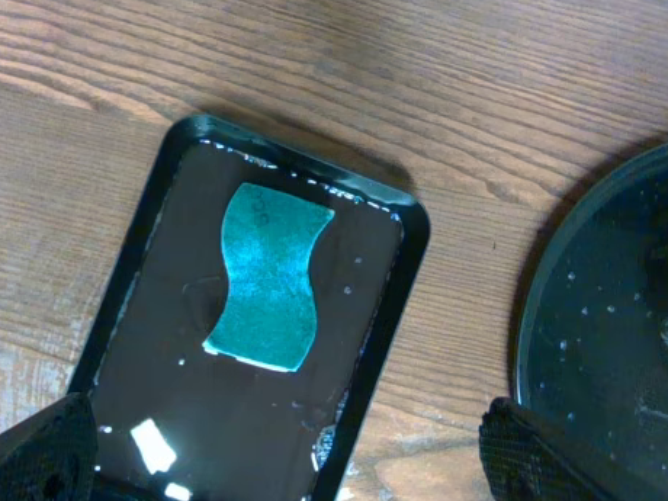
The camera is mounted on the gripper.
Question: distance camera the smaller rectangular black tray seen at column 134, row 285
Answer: Approximately 31.7 centimeters.

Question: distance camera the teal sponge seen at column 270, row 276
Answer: Approximately 31.2 centimeters.

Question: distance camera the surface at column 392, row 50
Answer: Approximately 36.3 centimeters.

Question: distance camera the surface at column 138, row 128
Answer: Approximately 32.7 centimeters.

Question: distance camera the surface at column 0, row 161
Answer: Approximately 30.8 centimeters.

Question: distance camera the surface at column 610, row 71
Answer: Approximately 39.6 centimeters.

